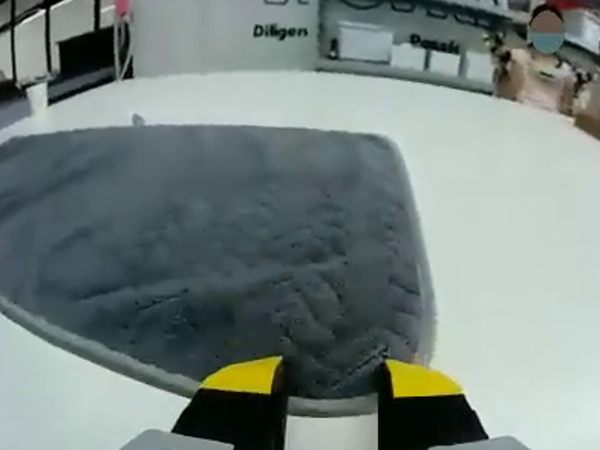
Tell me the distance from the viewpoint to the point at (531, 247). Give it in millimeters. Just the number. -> 192
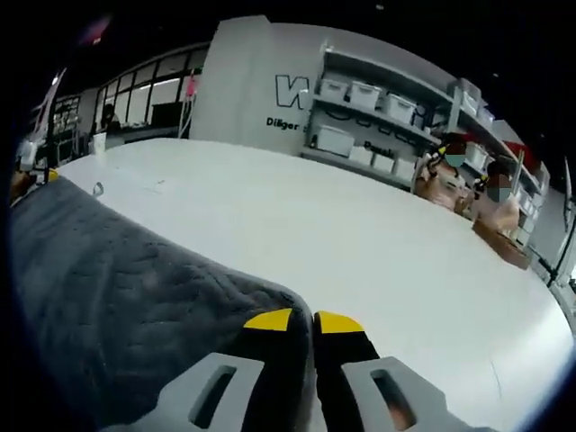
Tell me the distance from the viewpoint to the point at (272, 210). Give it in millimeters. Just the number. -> 264
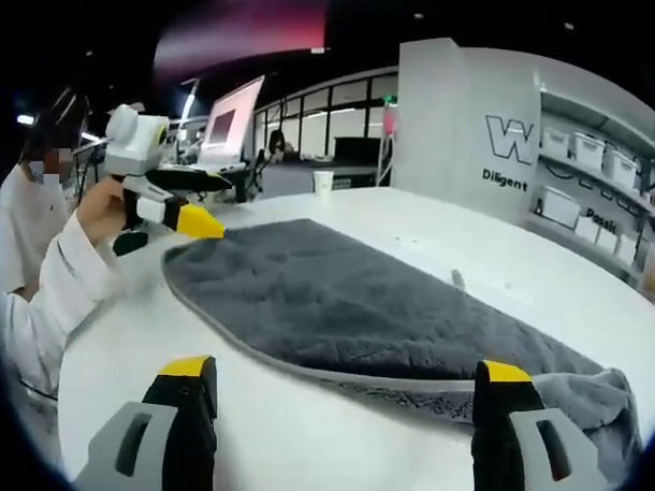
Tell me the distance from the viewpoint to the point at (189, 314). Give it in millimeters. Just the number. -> 212
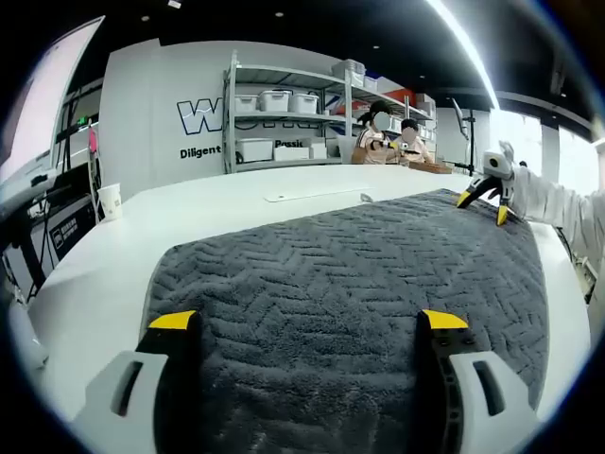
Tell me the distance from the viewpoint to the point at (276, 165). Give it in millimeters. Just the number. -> 2223
